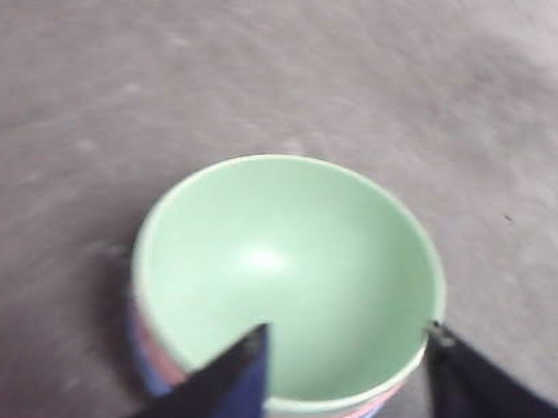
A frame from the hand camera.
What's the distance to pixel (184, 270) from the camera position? Its depth is about 29.4 cm.
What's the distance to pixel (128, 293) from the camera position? Its depth is about 34.6 cm.
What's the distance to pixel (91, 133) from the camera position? Its depth is about 41.5 cm.
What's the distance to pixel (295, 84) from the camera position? Its depth is about 50.1 cm.
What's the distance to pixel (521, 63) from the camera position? Its depth is about 61.7 cm.
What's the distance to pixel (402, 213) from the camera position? Its depth is about 31.6 cm.
